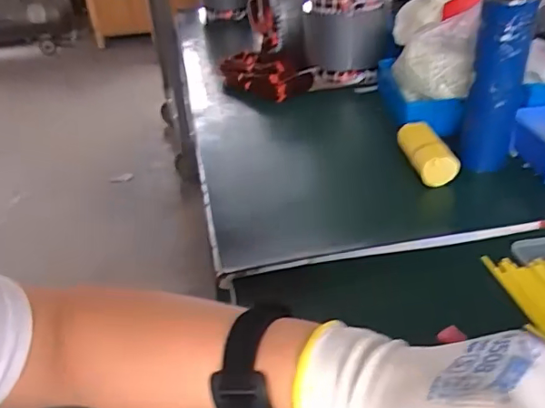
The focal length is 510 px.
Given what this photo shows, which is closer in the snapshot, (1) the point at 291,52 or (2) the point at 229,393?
(2) the point at 229,393

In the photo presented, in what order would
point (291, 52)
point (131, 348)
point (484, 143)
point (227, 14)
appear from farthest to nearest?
point (227, 14) > point (291, 52) > point (484, 143) > point (131, 348)

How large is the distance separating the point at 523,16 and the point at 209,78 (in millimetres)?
657

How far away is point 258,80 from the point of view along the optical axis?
38.33 inches

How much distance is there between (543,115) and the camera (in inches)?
29.37

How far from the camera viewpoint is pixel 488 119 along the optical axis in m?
0.666

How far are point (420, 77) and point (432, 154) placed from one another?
0.686ft

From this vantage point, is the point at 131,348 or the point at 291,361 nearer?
the point at 291,361

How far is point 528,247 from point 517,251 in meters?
0.013

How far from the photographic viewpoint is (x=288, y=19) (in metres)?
1.022

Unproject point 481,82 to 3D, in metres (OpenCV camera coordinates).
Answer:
(0.260, -0.150, 0.636)

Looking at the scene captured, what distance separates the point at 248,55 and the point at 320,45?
0.153 meters

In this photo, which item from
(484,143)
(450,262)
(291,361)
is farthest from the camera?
(484,143)

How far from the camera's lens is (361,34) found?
102.5 centimetres

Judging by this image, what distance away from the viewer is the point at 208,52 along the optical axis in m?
1.271

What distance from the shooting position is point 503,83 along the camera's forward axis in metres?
0.625

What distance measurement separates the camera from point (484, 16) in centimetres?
61.0

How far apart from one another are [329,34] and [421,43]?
10.45 inches

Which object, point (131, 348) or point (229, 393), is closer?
point (229, 393)

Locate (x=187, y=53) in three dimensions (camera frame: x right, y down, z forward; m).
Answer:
(-0.218, -0.387, 1.309)

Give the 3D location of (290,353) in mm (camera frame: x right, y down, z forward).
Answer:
(9, 80, 273)

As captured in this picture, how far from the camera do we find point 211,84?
108.0 centimetres

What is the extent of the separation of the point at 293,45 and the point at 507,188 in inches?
23.35
